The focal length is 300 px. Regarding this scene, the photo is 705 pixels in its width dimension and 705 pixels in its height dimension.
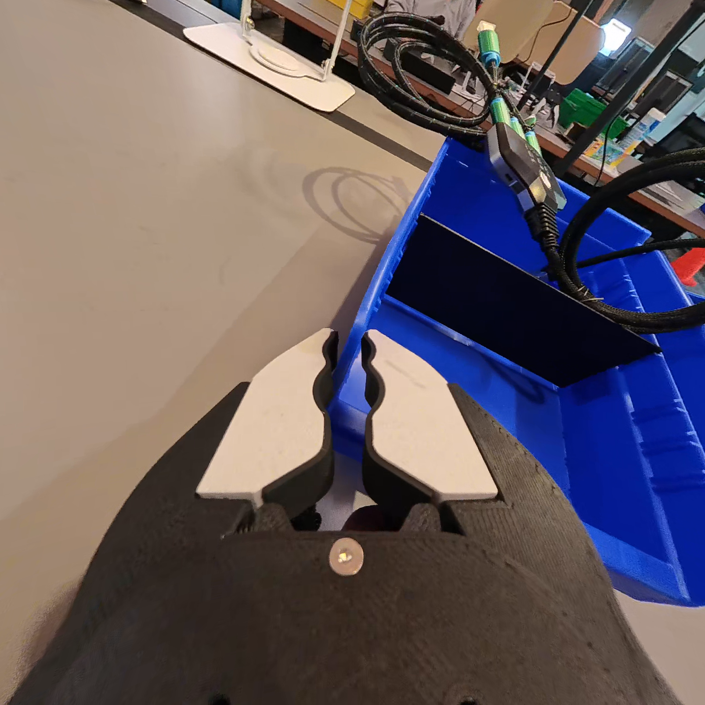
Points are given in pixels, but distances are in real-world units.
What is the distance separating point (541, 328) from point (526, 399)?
2.50 inches

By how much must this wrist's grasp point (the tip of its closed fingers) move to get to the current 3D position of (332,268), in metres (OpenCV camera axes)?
(-0.017, -0.066, 0.119)

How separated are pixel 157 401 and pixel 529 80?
2370mm

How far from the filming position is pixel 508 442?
75mm

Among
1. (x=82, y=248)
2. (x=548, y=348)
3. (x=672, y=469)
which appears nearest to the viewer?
(x=672, y=469)

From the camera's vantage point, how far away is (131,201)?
228 millimetres

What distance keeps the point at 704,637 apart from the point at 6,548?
0.389 m

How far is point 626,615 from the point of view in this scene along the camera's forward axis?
0.184 metres

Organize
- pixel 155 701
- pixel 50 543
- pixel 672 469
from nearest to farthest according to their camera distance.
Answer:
pixel 155 701, pixel 50 543, pixel 672 469

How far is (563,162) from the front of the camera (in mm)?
567

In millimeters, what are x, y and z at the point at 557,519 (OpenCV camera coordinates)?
(41, 33, 59)

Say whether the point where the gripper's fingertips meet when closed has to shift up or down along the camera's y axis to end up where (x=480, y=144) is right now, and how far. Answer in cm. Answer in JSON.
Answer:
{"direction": "up", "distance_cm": 16.1}

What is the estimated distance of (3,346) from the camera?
152mm

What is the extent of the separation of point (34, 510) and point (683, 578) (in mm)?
302

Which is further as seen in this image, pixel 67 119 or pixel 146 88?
pixel 146 88

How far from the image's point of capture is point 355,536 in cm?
5.3

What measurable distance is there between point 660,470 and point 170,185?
40.6 centimetres

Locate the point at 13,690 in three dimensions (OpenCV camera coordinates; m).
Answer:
(-0.115, 0.115, 0.100)

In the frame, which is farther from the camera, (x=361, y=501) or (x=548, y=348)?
(x=548, y=348)

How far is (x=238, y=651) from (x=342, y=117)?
1.838 feet

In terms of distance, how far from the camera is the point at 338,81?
50.3 centimetres

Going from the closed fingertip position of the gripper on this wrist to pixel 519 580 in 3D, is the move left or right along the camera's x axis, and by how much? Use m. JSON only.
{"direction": "right", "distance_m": 0.027}

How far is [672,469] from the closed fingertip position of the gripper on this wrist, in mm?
203

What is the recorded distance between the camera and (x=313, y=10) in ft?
4.446

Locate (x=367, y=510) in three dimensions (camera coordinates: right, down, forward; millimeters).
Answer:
(9, 89, 166)

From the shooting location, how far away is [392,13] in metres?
0.230

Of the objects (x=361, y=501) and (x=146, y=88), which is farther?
(x=146, y=88)
